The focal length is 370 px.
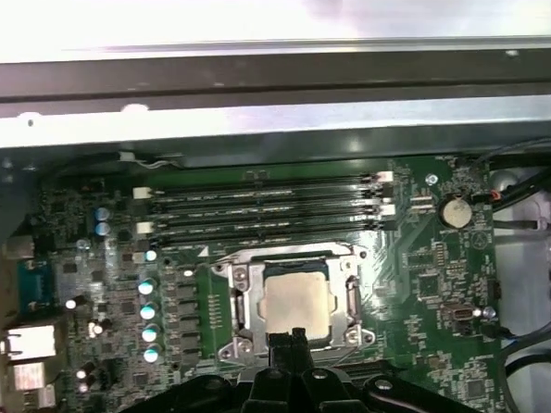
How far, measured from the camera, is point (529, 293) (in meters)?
0.276

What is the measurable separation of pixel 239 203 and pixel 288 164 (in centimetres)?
4.0

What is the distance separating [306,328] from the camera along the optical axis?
231 millimetres

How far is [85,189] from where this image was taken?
222 mm

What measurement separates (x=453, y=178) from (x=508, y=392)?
149 mm

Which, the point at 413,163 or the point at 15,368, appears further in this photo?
the point at 413,163

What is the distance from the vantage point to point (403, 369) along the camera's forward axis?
0.247m

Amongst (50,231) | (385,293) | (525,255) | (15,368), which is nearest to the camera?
(15,368)

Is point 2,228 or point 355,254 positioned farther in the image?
point 355,254

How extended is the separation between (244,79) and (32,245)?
17.5 cm

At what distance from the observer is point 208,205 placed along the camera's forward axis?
23.0 centimetres

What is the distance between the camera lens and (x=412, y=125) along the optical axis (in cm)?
9.2

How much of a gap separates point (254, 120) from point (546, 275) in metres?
0.292

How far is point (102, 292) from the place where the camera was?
0.733 ft

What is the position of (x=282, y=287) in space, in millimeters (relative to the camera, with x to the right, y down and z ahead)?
(5, 50, 230)

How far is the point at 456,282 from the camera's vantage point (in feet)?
0.831

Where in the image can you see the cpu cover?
(239, 303)

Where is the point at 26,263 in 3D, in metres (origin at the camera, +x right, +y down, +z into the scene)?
(-0.147, 0.034, 0.212)
